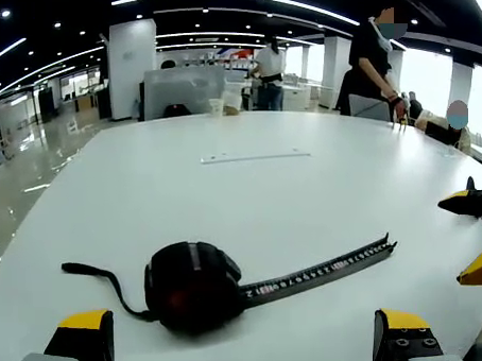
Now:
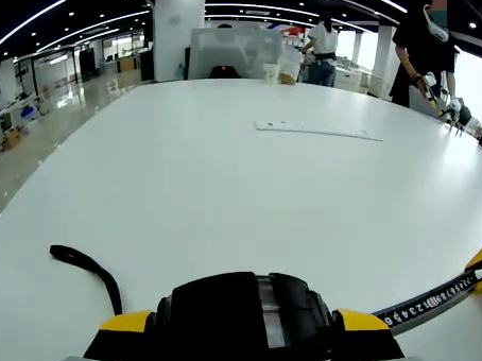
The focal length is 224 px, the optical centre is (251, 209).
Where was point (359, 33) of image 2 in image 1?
[306, 47]
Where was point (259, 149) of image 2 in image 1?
[206, 179]
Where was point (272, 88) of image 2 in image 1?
[218, 121]
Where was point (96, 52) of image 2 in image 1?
[54, 91]
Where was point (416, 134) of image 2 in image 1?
[351, 140]
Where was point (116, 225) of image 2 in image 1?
[109, 244]
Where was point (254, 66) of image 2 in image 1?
[202, 101]
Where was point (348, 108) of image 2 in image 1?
[287, 131]
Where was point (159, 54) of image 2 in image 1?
[115, 91]
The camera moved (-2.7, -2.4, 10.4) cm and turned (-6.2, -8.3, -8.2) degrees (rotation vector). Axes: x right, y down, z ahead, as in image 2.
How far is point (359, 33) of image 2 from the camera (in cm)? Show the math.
In image 1: (306, 47)
Lens distortion: too large to triangulate
Depth by eye ≈ 411.6 cm
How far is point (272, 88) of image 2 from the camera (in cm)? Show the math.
In image 1: (218, 121)
Lens distortion: too large to triangulate
Depth by eye ≈ 71.4 cm
